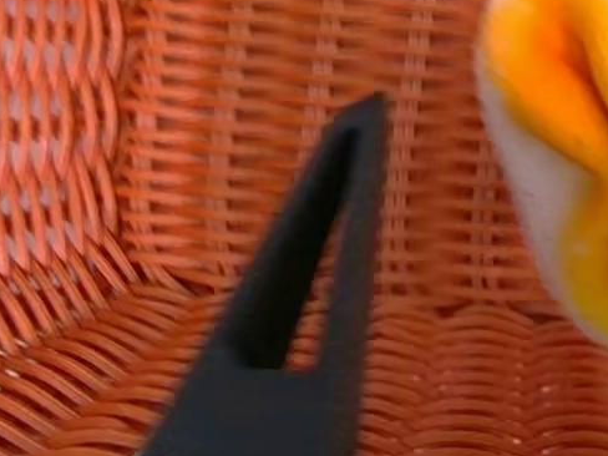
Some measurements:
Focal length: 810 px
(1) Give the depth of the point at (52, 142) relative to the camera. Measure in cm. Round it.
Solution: 22 cm
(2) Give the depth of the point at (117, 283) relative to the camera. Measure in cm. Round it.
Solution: 23 cm
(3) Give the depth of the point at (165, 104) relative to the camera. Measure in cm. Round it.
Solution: 23 cm
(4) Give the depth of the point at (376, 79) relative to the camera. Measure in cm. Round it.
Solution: 22 cm
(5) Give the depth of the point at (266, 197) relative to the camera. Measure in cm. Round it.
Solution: 23 cm
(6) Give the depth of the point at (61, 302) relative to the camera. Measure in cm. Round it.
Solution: 22 cm
